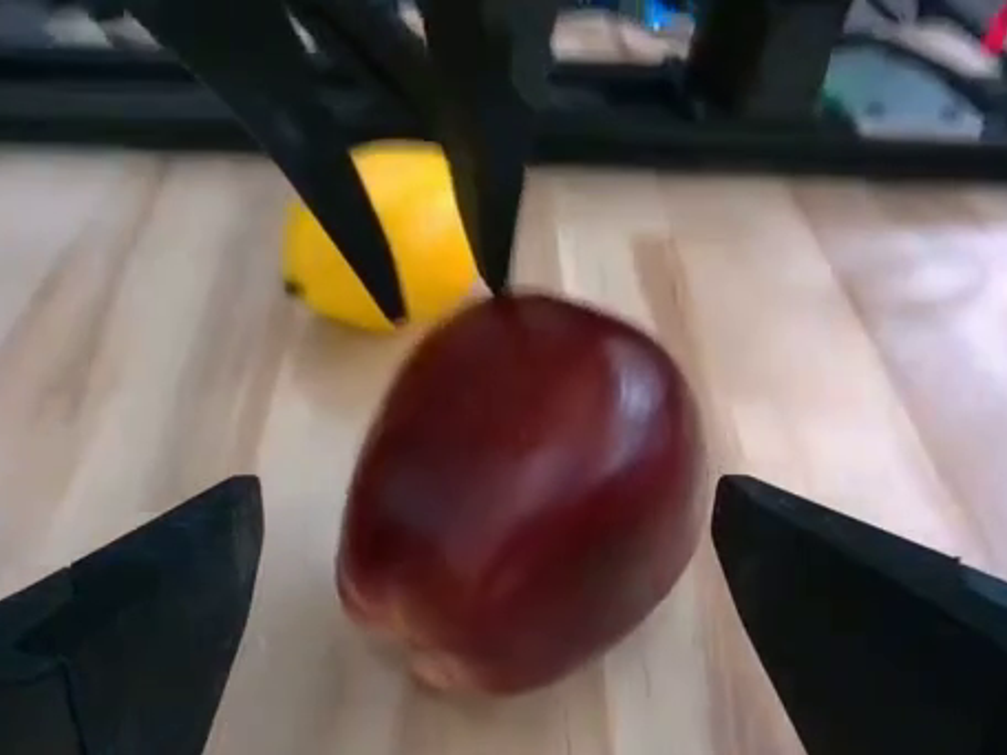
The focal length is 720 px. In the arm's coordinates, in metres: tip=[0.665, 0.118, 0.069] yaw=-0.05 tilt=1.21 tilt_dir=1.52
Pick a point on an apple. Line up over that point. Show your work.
Apple: pixel (520, 486)
Spot straight below the gripper: (507, 538)
Gap right in the picture ≈ 0.003 m
Gap up in the picture ≈ 0.007 m
Picture right, in the arm's axes = (cos(yaw), sin(yaw)) = (cos(-0.05), sin(-0.05)) = (0.999, -0.050)
Picture up, in the arm's axes = (-sin(yaw), cos(yaw)) = (0.050, 0.999)
Move = gap right × picture right + gap up × picture up = 0.003 × (0.999, -0.050) + 0.007 × (0.050, 0.999) = (0.003, 0.007) m
Target = tip + move = (0.665, 0.118) + (0.003, 0.007) = (0.668, 0.125) m
Distance to move = √(0.003² + 0.007²) = 0.008 m
Lined up already (within 0.02 m)? 0.008 < 0.02, so yes
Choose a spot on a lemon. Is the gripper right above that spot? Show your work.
Lemon: pixel (431, 226)
Spot straight below the gripper: (507, 538)
Gap right in the picture ≈ -0.013 m
Gap up in the picture ≈ 0.118 m
Picture right, in the arm's axes = (cos(yaw), sin(yaw)) = (cos(-0.05), sin(-0.05)) = (0.999, -0.050)
Picture up, in the arm's axes = (-sin(yaw), cos(yaw)) = (0.050, 0.999)
Move = gap right × picture right + gap up × picture up = -0.013 × (0.999, -0.050) + 0.118 × (0.050, 0.999) = (-0.007, 0.119) m
Target = tip + move = (0.665, 0.118) + (-0.007, 0.119) = (0.658, 0.237) m
Distance to move = √((-0.007)² + 0.119²) = 0.119 m
Lined up (within 0.02 m)? 0.119 ≥ 0.02, so no
